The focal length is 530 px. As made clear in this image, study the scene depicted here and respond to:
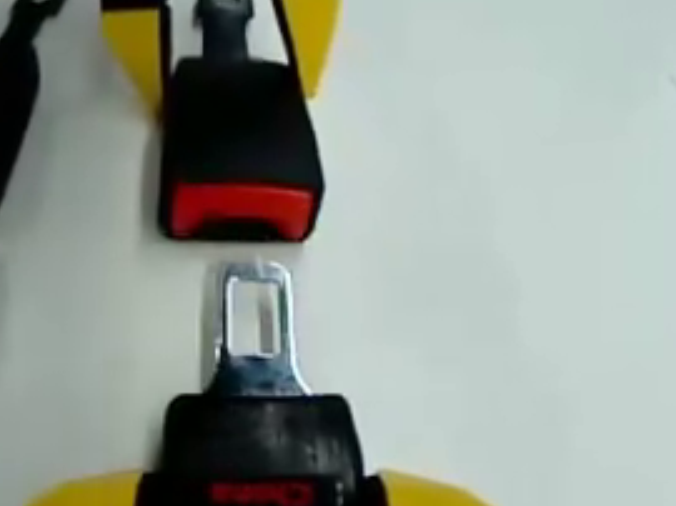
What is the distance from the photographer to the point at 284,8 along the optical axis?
0.537 feet

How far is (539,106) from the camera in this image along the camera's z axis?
0.26 m

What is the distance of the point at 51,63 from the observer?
197 mm

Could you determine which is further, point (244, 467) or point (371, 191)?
point (371, 191)

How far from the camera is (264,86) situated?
0.18m

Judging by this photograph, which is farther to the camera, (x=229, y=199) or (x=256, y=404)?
(x=229, y=199)

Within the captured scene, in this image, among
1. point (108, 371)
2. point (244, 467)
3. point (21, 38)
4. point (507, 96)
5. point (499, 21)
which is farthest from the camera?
point (499, 21)

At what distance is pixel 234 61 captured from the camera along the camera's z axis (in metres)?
0.18

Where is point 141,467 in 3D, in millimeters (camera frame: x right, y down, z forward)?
(-51, 59, 128)

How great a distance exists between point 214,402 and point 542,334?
0.12 m

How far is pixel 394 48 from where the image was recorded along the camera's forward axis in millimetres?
256

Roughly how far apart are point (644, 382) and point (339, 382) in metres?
0.13

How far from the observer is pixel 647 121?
0.960ft

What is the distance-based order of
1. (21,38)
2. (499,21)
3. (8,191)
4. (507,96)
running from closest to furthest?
(8,191) → (21,38) → (507,96) → (499,21)

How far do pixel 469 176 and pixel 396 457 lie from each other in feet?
0.39

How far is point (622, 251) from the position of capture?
0.722 ft

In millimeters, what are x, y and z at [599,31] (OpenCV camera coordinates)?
(209, -165, 348)

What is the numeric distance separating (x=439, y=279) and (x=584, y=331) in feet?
0.21

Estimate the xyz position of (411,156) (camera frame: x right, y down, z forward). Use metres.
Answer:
(0.031, -0.039, 0.215)

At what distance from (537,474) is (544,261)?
3.32 inches

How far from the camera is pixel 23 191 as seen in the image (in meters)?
0.16

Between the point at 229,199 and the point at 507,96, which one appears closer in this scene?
the point at 229,199

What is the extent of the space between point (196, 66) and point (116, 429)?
0.419 ft
